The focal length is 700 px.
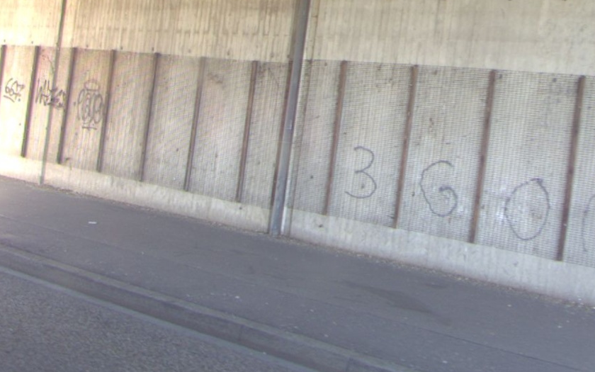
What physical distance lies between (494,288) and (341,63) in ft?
11.6

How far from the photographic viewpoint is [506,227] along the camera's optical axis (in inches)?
314

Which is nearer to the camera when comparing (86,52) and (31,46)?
(86,52)

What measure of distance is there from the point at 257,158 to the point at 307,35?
1.85 m

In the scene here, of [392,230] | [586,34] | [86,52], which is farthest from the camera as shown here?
[86,52]

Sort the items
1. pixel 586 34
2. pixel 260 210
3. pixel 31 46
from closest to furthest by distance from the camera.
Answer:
pixel 586 34 < pixel 260 210 < pixel 31 46

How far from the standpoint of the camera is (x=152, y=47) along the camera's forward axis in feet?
38.1

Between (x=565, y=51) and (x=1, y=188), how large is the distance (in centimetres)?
933

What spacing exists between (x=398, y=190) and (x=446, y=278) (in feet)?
4.24

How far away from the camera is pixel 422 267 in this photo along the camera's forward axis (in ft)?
28.2

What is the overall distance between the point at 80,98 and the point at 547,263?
8516mm

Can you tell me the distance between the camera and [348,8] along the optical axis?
9396 mm

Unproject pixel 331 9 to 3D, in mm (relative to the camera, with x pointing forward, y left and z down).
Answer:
(9552, -480, -2341)

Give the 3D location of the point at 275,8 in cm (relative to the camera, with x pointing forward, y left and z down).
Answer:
(1008, 30, -247)

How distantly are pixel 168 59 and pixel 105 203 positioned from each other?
2.51m

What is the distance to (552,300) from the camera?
754cm

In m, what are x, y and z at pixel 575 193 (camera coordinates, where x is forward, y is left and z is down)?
(7.50, -3.08, 0.08)

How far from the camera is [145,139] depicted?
11.6 metres

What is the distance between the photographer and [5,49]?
1396 cm

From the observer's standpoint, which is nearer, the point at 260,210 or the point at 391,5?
the point at 391,5

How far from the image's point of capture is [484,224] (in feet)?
26.7

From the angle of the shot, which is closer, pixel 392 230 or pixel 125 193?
pixel 392 230

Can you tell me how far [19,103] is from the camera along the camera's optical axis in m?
13.7
